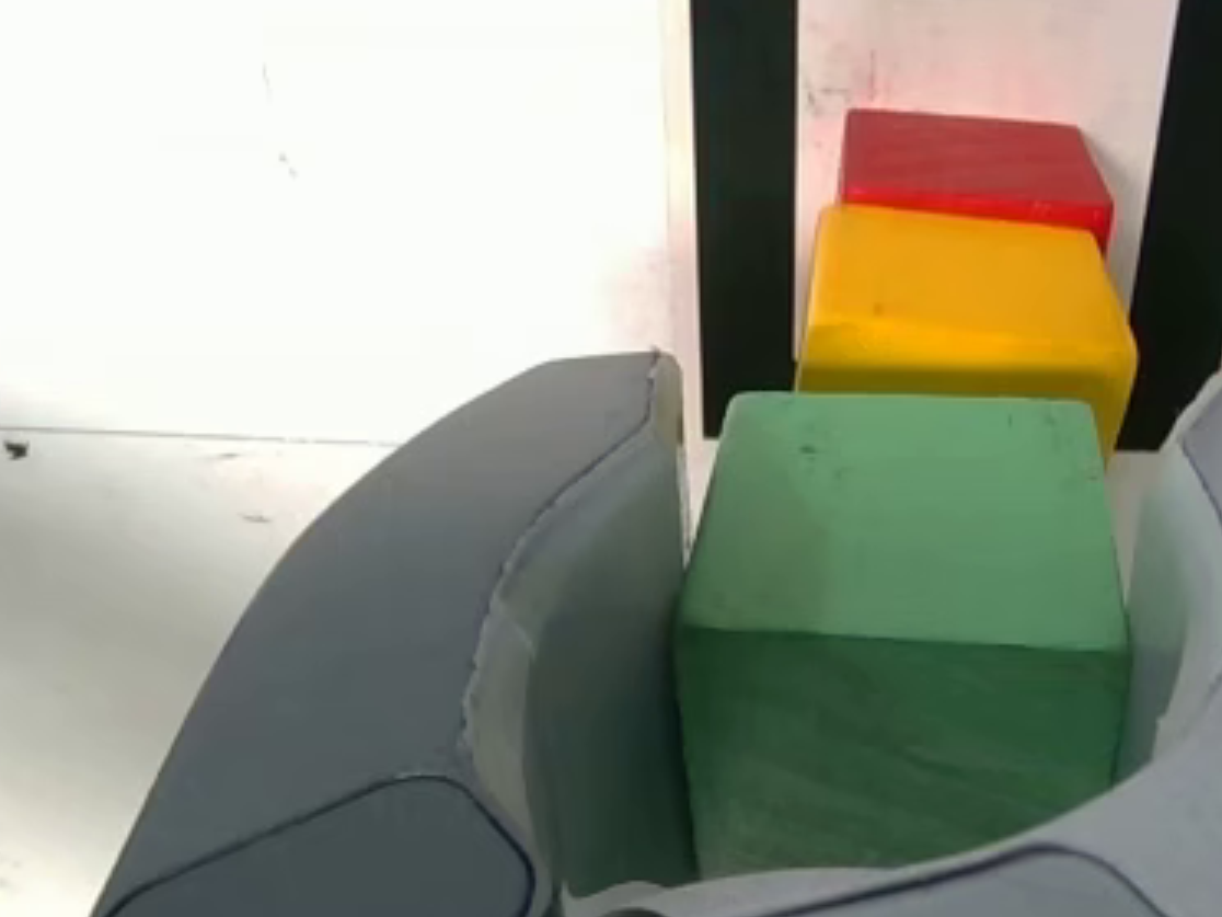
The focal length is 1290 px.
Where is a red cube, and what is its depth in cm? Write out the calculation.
Pixel: (987, 169)
Endpoints: (845, 143), (1110, 193)
Size in pixels = √((1110 − 845)² + (193 − 143)²) = 270 px
Actual size ≈ 4.2 cm
Depth = focal length × actual size ÷ size in pixels = 1290 × 4.2 ÷ 270 = 20.1 cm
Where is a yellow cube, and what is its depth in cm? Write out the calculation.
Pixel: (927, 304)
Endpoints: (814, 284), (1136, 350)
Size in pixels = √((1136 − 814)² + (350 − 284)²) = 329 px
Actual size ≈ 4.1 cm
Depth = focal length × actual size ÷ size in pixels = 1290 × 4.1 ÷ 329 = 16.1 cm
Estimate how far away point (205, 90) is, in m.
0.23
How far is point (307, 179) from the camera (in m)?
0.24
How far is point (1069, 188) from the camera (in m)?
0.19
